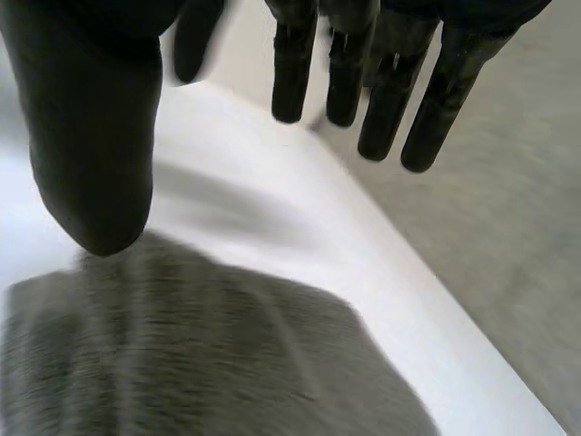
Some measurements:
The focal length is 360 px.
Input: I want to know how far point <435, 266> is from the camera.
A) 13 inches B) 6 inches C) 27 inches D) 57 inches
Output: C
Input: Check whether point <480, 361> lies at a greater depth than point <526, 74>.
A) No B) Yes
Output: A
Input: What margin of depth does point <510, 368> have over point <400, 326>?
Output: 4 inches
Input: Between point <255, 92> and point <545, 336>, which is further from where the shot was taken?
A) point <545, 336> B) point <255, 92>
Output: B
